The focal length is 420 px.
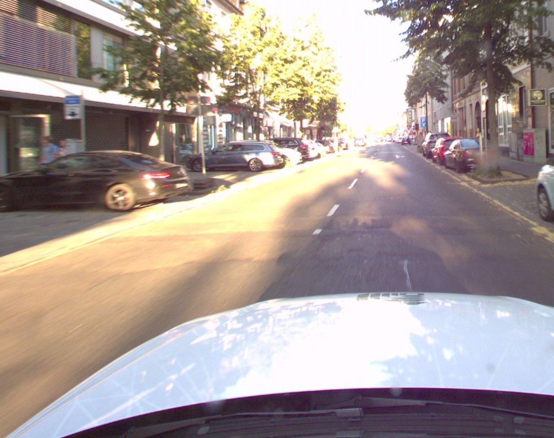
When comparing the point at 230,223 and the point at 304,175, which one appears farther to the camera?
the point at 304,175

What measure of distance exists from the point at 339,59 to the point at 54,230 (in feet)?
95.3

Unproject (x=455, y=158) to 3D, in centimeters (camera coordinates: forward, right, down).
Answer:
(1634, 745, -234)

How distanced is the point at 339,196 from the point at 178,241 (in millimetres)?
4922

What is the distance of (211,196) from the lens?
13.4m

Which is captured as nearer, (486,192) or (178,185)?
(486,192)

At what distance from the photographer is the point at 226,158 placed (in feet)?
71.2

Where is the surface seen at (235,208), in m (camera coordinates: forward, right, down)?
(10.32, -0.85, -0.27)

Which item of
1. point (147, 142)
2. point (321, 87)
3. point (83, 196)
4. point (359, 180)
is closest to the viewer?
point (83, 196)

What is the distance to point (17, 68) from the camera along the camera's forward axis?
1586cm

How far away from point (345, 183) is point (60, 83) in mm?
11420

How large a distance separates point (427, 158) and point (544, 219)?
21139 millimetres

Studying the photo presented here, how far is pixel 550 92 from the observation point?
14.4 m

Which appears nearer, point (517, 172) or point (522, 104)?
point (517, 172)

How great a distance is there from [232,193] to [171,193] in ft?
10.2

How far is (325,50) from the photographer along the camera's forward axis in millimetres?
32493

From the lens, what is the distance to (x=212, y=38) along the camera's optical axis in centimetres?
1267

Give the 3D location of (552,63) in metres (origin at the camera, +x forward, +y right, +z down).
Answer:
(13.97, 10.98, -5.94)

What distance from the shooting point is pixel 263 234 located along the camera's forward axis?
7.20m

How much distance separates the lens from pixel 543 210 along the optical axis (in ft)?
21.6

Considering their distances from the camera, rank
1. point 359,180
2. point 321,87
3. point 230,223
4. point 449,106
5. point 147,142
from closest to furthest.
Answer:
point 230,223
point 359,180
point 147,142
point 321,87
point 449,106

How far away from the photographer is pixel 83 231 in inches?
361

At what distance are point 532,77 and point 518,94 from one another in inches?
89.3
